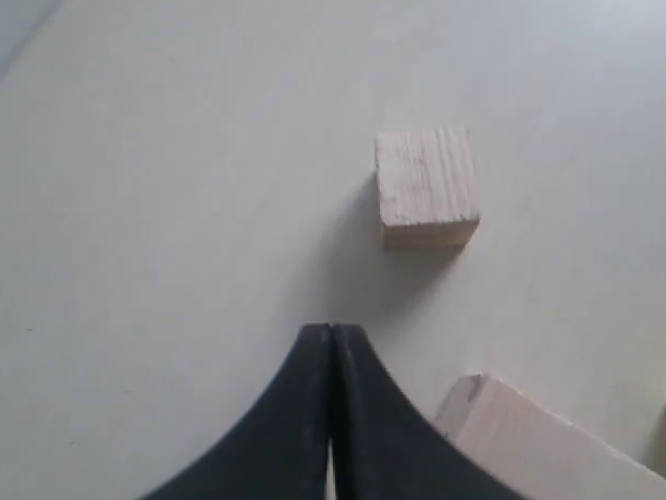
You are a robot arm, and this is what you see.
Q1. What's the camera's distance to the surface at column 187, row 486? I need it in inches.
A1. Approx. 2.4 inches.

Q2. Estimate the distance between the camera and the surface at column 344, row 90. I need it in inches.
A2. Approx. 13.5 inches.

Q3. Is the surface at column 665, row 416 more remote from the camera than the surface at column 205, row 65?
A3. No.

